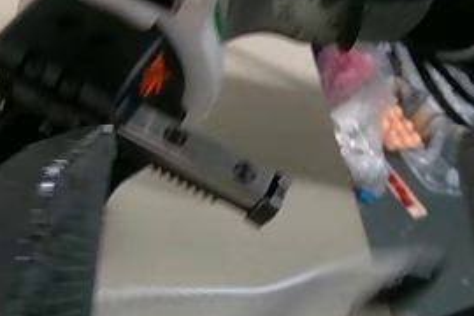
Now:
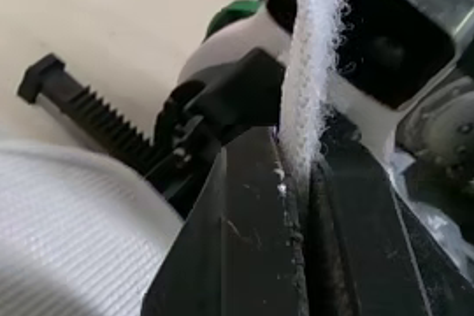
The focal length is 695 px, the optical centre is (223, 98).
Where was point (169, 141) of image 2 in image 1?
[1, 91]
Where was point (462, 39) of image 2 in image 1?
out of view
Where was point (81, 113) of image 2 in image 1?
out of view
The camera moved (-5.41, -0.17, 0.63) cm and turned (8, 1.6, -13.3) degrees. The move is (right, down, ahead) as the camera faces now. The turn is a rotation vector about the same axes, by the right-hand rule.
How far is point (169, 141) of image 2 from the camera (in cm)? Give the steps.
Same point in image 1: (1, 91)
Lens distortion: small
With the camera's turn undone = (1, 91) rotated by (-8, -1.6, 13.3) degrees = (-25, 134)
Disparity in x = -25 - 169 = -194 px
Pixels from centre = -25 - 223 = -248 px
Depth = (focal length * move right - pixels from centre * move ahead) / disparity = (695 * (-5.41) - (-248) * 0.63) / (-194) = (-3759.95 - (-156.24)) / (-194) = -3603.71 / (-194) = 18.6 cm
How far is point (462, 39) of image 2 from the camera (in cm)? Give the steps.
Same point in image 1: out of view, so can't triangulate
Depth by eye ≈ 13.3 cm
